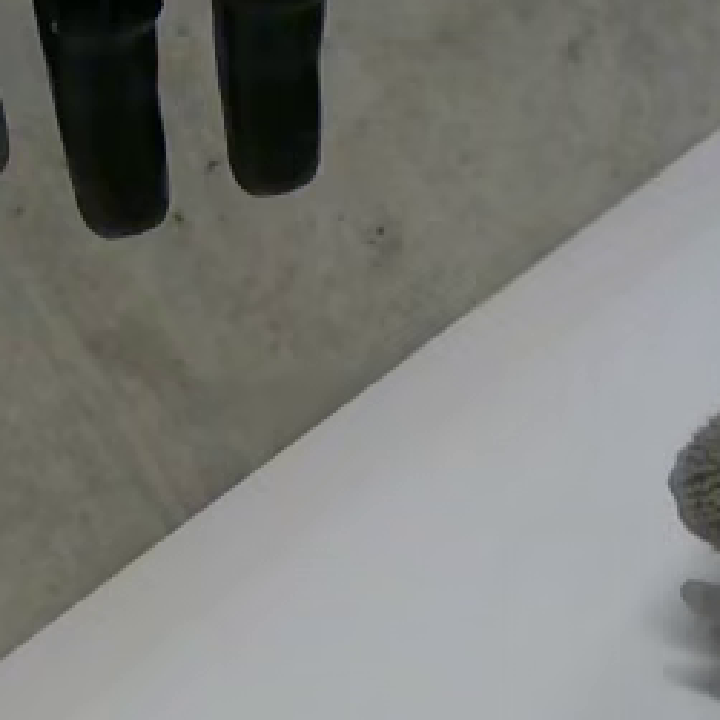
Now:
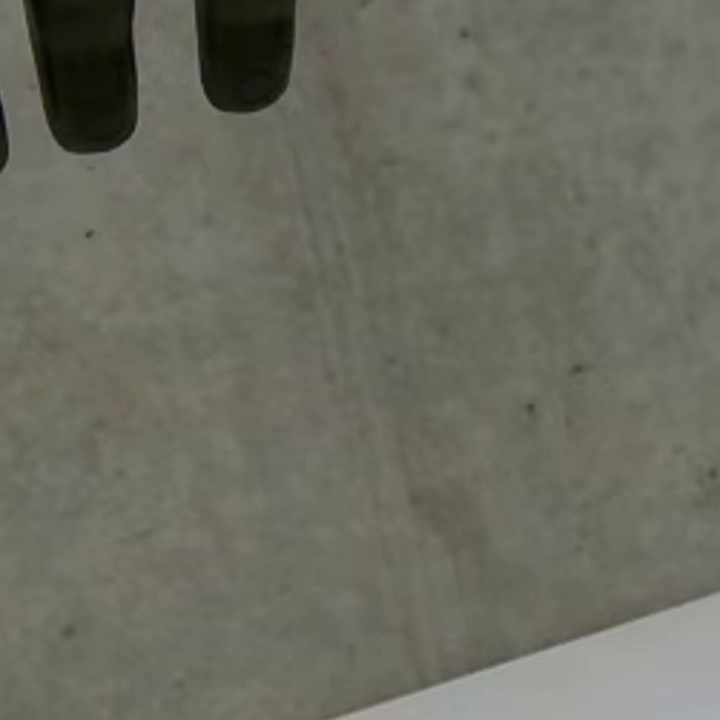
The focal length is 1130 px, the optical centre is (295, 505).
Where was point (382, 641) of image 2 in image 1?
[111, 499]
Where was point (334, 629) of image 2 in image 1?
[57, 504]
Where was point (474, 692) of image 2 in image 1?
[216, 516]
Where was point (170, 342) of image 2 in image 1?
out of view
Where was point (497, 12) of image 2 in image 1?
out of view
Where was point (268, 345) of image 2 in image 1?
out of view
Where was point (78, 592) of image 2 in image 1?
out of view
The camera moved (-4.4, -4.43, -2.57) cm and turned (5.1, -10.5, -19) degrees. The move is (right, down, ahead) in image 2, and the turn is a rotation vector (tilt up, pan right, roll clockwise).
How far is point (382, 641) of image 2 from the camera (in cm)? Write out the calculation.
Same point in image 1: (111, 499)
Lens distortion: small
Without the rotation = (111, 499) rotated by (-5.1, 10.5, 19) degrees = (311, 573)
Disparity in x = 311 − 382 = -71 px
Pixels from centre = 311 − 295 = 16 px
Depth = (focal length × move right − pixels from centre × move ahead) / disparity = (1130 × (-4.4) − 16 × (-2.57)) / (-71) = (-4972 − (-41.12)) / (-71) = -4930.88 / (-71) = 69.4 cm
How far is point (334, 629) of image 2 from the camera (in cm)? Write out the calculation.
Same point in image 1: (57, 504)
Lens distortion: small
Without the rotation = (57, 504) rotated by (-5.1, 10.5, 19) degrees = (260, 560)
Disparity in x = 260 − 334 = -74 px
Pixels from centre = 260 − 295 = -35 px
Depth = (focal length × move right − pixels from centre × move ahead) / disparity = (1130 × (-4.4) − (-35) × (-2.57)) / (-74) = (-4972 − 89.95) / (-74) = -5061.95 / (-74) = 68.4 cm
